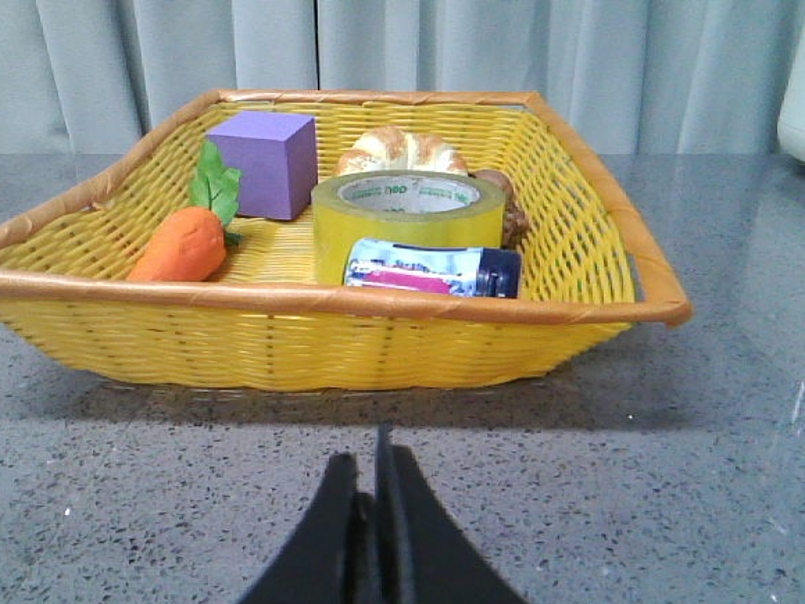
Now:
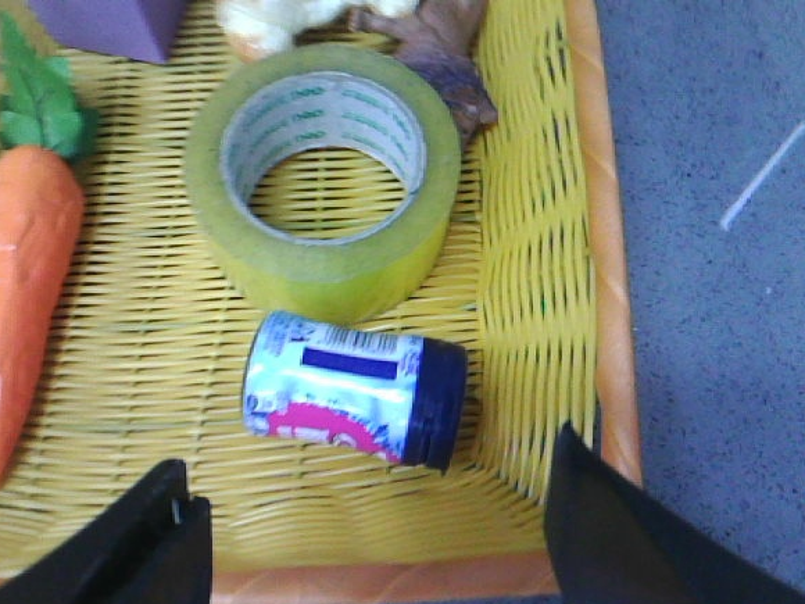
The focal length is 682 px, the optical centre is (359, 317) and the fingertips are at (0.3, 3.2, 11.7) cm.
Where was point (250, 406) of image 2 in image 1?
[352, 267]
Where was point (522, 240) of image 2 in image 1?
[557, 252]
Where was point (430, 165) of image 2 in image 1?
[483, 196]
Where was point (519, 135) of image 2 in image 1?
[547, 219]
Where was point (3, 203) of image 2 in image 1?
[177, 220]
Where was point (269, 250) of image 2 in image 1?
[369, 211]
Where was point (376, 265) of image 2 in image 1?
[447, 219]
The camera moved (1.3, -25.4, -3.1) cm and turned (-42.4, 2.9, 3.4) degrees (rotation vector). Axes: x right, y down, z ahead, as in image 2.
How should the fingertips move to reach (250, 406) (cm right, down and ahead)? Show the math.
Match in image 1: (352, 267)
Lens distortion: small
Corrected for the turn = (352, 267) rotated by (42.4, -2.9, -3.4) degrees = (280, -403)
Parallax in y = -403 − 406 = -809 px
Pixels from centre = -403 − 317 = -720 px
Depth = (focal length × move down − pixels from centre × move ahead) / parallax = (682 × (-25.4) − (-720) × (-3.1)) / (-809) = (-17322.8 − 2232) / (-809) = -19554.8 / (-809) = 24.2 cm
Right of the camera = (x − centre x) × depth / focal length = (250 − 359) × 24.2 / 682 = -3.9 cm
Down from the camera = (y − centre y) × depth / focal length = (406 − 317) × 24.2 / 682 = 3.2 cm
From the fingertips = (right, down, depth) − fingertips = (-3.9, 3.2, 24.2) − (0.3, 3.2, 11.7) = (-4.2, 0.0, 12.5) cm
Between the fingers? no
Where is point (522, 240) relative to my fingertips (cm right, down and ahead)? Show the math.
Match in image 1: (557, 252)
Lens distortion: small
Corrected for the turn = (557, 252) rotated by (42.4, -2.9, -3.4) degrees = (579, -448)
Parallax in y = -448 − 240 = -688 px
Pixels from centre = -448 − 317 = -765 px
Depth = (focal length × move down − pixels from centre × move ahead) / parallax = (682 × (-25.4) − (-765) × (-3.1)) / (-688) = (-17322.8 − 2371.5) / (-688) = -19694.3 / (-688) = 28.6 cm
Right of the camera = (x − centre x) × depth / focal length = (522 − 359) × 28.6 / 682 = 6.8 cm
Down from the camera = (y − centre y) × depth / focal length = (240 − 317) × 28.6 / 682 = -3.2 cm
From the fingertips = (right, down, depth) − fingertips = (6.8, -3.2, 28.6) − (0.3, 3.2, 11.7) = (6.5, -6.4, 16.9) cm
Between the fingers? no
